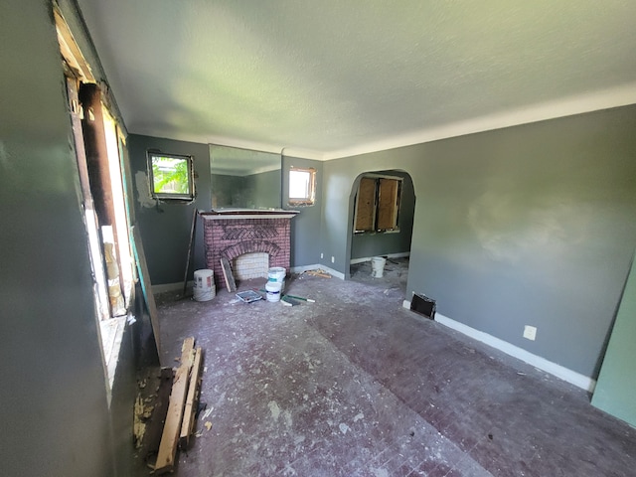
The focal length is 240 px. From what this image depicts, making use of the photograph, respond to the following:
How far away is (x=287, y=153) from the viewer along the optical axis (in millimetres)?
4309

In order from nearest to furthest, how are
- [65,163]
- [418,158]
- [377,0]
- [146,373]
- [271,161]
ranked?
[65,163] < [377,0] < [146,373] < [418,158] < [271,161]

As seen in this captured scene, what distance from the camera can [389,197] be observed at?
230 inches

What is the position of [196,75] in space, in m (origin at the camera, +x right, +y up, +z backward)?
(-0.88, 1.19, -1.77)

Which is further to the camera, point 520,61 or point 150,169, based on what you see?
point 150,169

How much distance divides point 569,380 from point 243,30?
3.57m

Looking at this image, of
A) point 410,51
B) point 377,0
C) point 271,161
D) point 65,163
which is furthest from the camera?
point 271,161

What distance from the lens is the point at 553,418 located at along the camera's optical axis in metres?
1.76

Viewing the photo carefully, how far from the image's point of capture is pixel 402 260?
19.7 feet

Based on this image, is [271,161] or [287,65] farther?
[271,161]

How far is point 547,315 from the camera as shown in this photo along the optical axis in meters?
2.21

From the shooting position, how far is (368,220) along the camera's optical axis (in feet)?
18.6

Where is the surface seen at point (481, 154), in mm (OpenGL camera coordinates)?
(1700, 873, -2539)

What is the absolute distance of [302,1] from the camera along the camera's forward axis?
1083 millimetres

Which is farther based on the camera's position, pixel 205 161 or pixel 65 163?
pixel 205 161

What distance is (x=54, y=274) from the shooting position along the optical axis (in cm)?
61

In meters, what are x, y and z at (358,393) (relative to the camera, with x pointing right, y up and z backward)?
(0.31, -1.20, -1.90)

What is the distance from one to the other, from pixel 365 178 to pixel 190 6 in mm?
4623

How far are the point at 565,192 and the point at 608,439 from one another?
1786 mm

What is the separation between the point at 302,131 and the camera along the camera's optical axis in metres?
3.15

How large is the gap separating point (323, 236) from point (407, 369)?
10.1 feet

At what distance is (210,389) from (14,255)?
6.09 feet

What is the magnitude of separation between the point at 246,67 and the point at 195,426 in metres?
2.40
